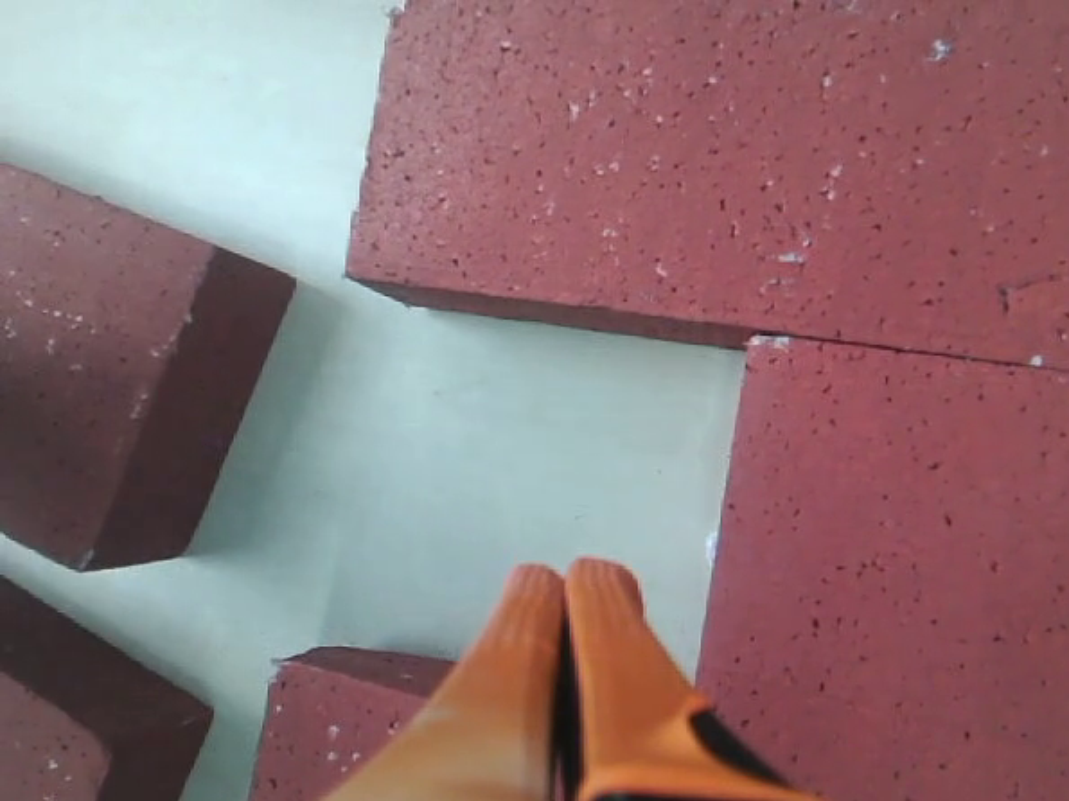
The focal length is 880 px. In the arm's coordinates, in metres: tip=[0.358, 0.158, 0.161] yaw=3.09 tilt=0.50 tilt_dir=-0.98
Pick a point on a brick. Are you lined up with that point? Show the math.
Brick: pixel (924, 636)
Going straight down, the gripper lands at: (706, 530)
Offset right in the picture ≈ 0.055 m
Offset up in the picture ≈ -0.023 m
Picture right, in the arm's axes = (cos(yaw), sin(yaw)) = (cos(3.09), sin(3.09)) = (-0.999, 0.052)
Picture up, in the arm's axes = (-sin(yaw), cos(yaw)) = (-0.052, -0.999)
Move = offset right × picture right + offset up × picture up = 0.055 × (-0.999, 0.052) + (-0.023) × (-0.052, -0.999) = (-0.054, 0.026) m
Target = tip + move = (0.358, 0.158) + (-0.054, 0.026) = (0.304, 0.184) m
Distance to move = √((-0.054)² + 0.026²) = 0.060 m
Lined up (within 0.02 m)? 0.060 ≥ 0.02, so no
